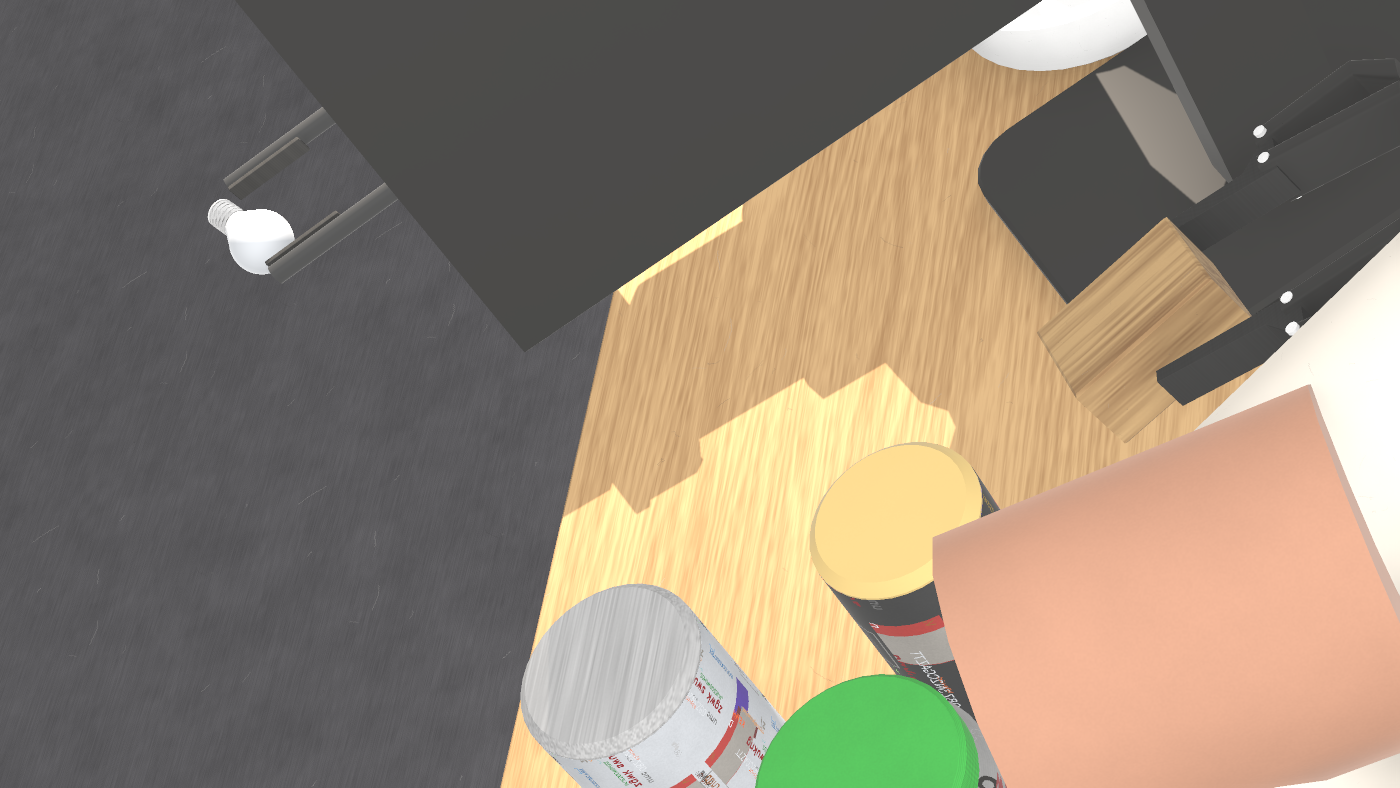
does the bulb at (251, 234) sit closer to the lens than the can at (644, 697) does
Return JSON.
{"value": false}

Do you think the surface at (843, 18) or the surface at (101, 63) is closer to the camera? Return JSON.
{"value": "surface at (843, 18)"}

Any idea how far the surface at (794, 694) is from the block at (1139, 327)? Give it in cm. Return JSON.
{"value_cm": 23.8}

Which object lies further away from the lens, the surface at (794, 694) or the block at (1139, 327)? Return JSON.
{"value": "surface at (794, 694)"}

How much is the distance from the bulb at (251, 234) to the can at (644, 697)? Give it in cm. Return JSON.
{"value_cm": 35.3}

